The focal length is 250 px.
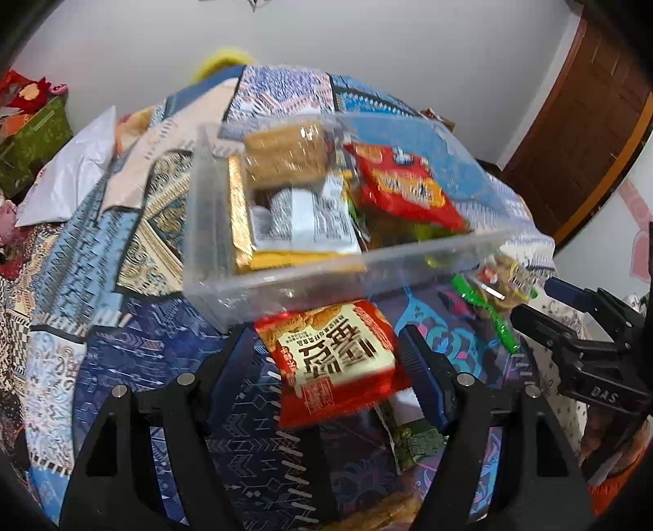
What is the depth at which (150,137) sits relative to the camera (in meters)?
0.271

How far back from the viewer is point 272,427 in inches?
4.92

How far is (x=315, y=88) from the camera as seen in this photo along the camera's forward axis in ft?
1.135

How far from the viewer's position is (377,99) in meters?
0.393

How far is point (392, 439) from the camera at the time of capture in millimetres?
122

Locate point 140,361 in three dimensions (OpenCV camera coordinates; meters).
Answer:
(-0.138, 0.072, 0.137)

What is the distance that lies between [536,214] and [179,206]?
7.018ft

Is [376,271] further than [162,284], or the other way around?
[162,284]

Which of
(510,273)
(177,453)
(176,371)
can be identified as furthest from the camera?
(510,273)

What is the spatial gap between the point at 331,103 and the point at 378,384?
1.296ft

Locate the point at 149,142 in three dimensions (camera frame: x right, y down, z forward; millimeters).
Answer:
(-257, -175, 263)

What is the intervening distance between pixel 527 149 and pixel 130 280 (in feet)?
7.607

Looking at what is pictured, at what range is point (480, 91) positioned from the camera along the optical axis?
1.116m

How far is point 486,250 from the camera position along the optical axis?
6.92 inches

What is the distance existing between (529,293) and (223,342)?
0.249m

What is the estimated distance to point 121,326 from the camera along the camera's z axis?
0.141 m

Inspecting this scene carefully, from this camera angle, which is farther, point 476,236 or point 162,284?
point 162,284

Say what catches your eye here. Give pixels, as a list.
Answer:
- wooden door (580, 123)
- white bag (78, 168)
- clear plastic bin (286, 282)
